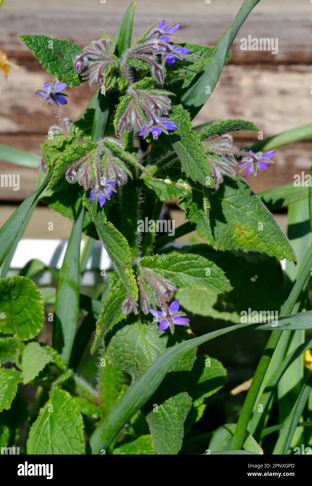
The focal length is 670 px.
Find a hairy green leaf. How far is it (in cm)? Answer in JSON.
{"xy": [170, 392], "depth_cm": 80.4}
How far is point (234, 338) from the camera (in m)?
1.113
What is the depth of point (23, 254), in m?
1.151
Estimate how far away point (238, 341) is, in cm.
111.2
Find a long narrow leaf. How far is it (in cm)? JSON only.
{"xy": [67, 293], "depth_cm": 86.1}
